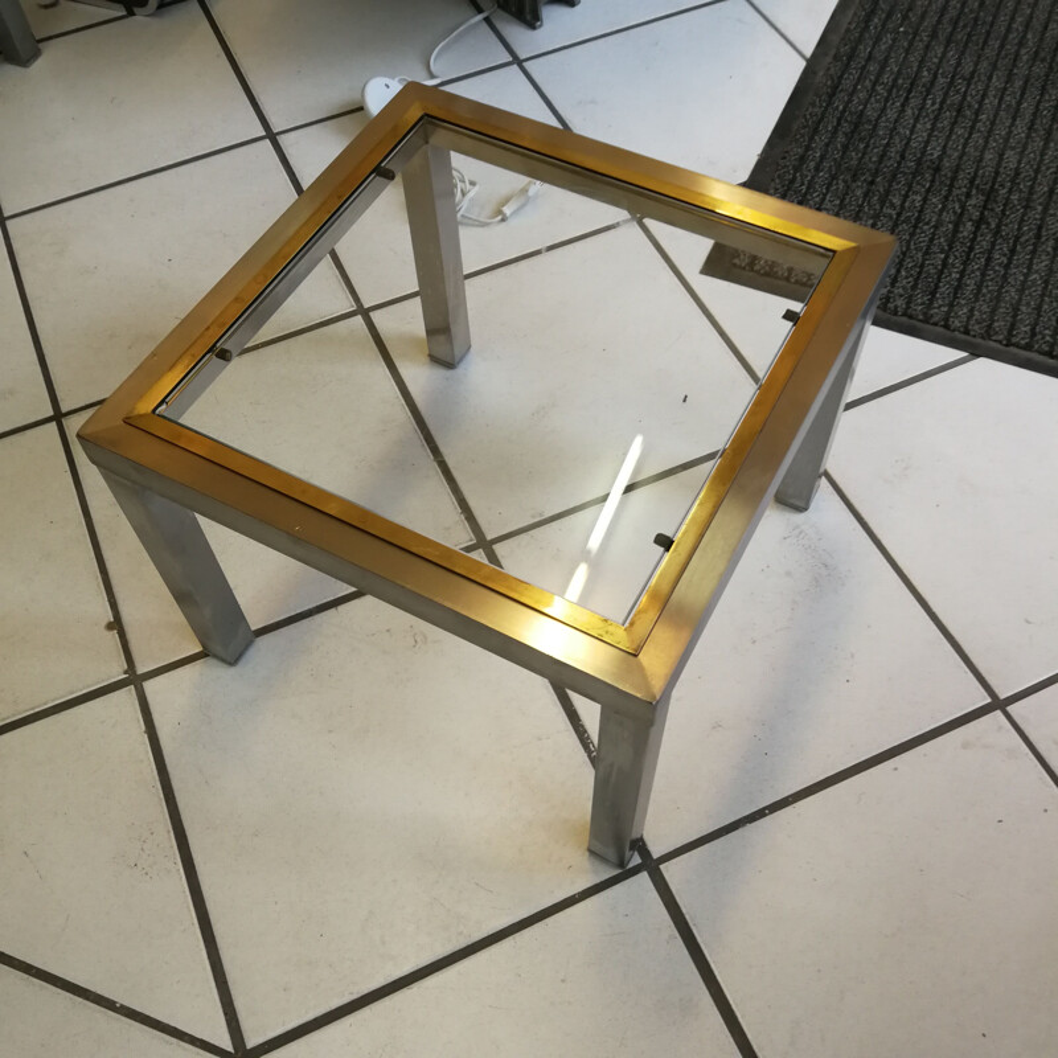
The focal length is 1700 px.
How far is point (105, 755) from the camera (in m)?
1.328
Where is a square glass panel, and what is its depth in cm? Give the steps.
Location: (530, 382)
Edge pixels: (155, 409), (784, 340)
Size in pixels = sqrt((784 - 155)^2 + (409 - 340)^2) = 633 px
Real size ≈ 48.2 cm
Distance from the camera = focal length * real size / size in pixels = 1700 * 48.2 / 633 = 129.4 cm
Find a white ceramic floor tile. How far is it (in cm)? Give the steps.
Location: (366, 806)
Edge pixels: (192, 841), (585, 762)
Size in pixels = sqrt((585 - 192)^2 + (841 - 762)^2) = 401 px
Real size ≈ 30.6 cm
Distance from the camera = focal length * real size / size in pixels = 1700 * 30.6 / 401 = 129.7 cm
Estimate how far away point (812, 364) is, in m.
1.157
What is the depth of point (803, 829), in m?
1.282
